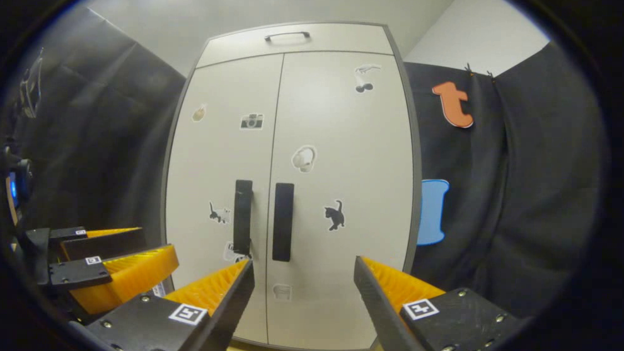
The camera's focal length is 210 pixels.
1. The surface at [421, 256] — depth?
0.763 metres
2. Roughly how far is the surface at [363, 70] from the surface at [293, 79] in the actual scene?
0.148 metres
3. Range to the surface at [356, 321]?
0.310 metres
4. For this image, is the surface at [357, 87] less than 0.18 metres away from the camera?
no
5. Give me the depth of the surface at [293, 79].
0.374 metres
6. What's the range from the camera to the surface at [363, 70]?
0.360 metres
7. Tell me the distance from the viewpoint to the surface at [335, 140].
0.346 metres
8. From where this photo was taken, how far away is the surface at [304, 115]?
0.360 metres
